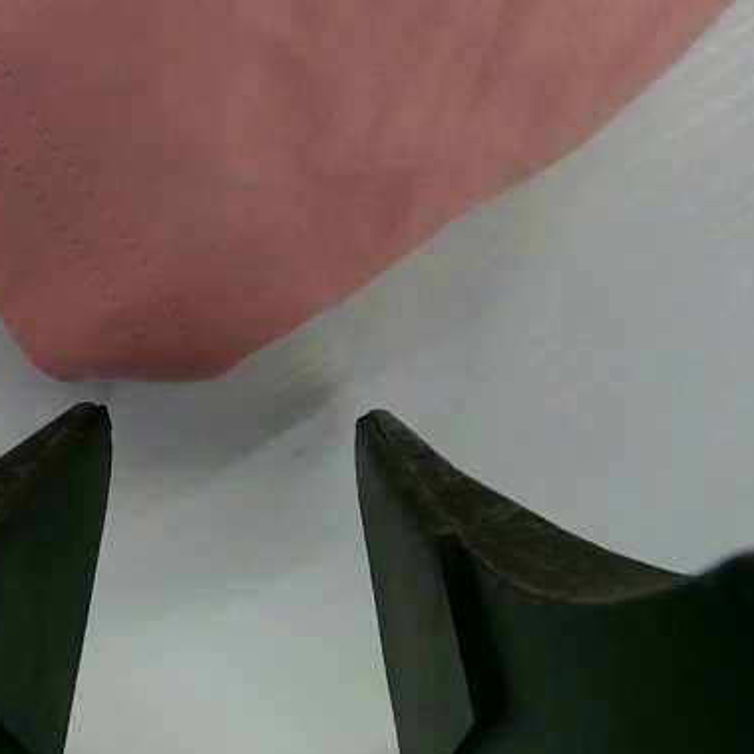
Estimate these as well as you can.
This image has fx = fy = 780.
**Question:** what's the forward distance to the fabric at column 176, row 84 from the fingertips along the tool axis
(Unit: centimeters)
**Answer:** Projected onto the approach axis, the distance from the fingertips to the fabric at column 176, row 84 comes to 2.0cm.

